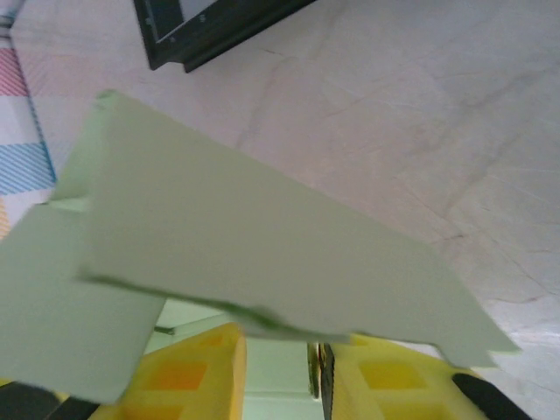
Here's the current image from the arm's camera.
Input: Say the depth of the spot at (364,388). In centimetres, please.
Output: 6.0 centimetres
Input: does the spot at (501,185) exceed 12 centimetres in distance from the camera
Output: yes
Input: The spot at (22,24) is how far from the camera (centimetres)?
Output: 55.0 centimetres
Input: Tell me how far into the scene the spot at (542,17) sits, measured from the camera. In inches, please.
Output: 7.0 inches
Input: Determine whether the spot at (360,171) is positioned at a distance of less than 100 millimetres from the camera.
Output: no
